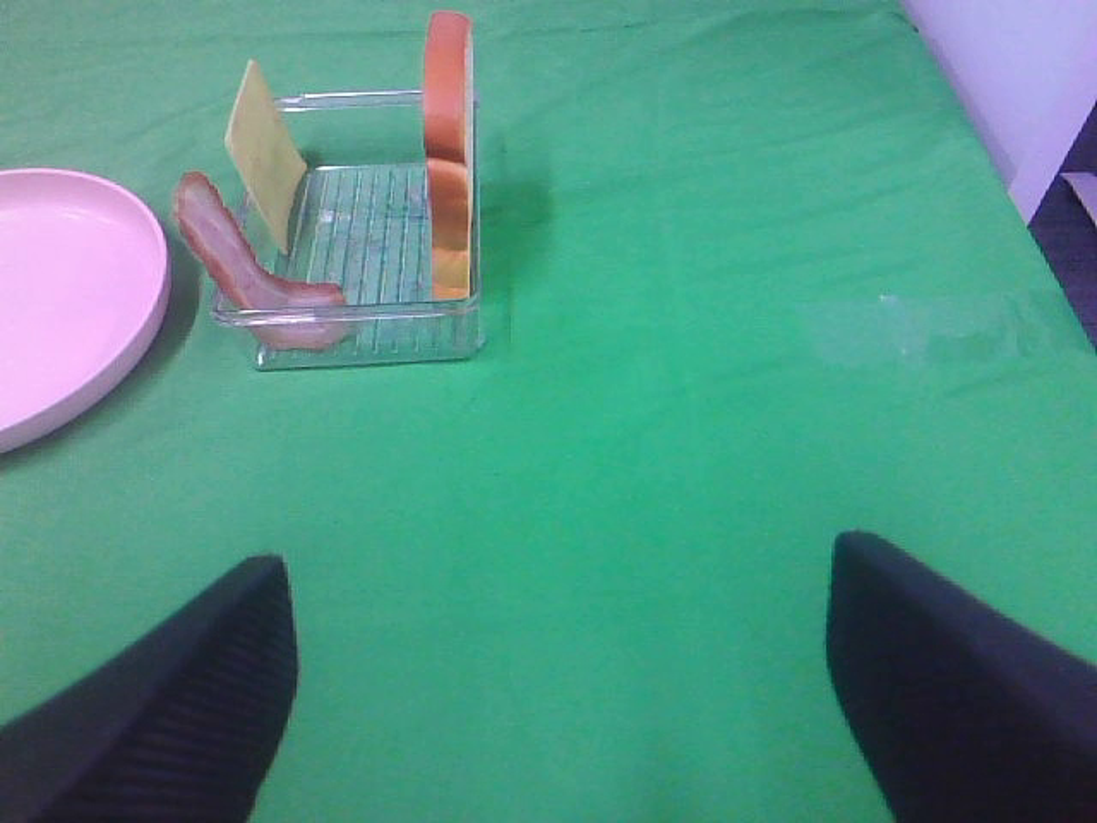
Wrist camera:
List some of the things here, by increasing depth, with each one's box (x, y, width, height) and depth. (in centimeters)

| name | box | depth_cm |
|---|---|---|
| pink plate | [0, 168, 170, 285] | 48.4 |
| wire dish rack | [211, 91, 272, 279] | 53.3 |

